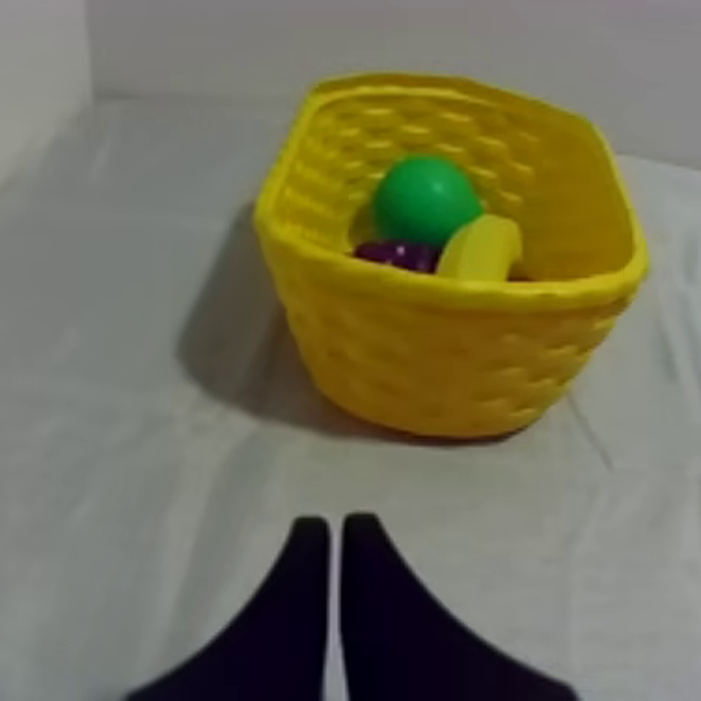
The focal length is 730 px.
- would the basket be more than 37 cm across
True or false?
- False
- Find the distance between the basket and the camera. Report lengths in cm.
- Around 31 cm
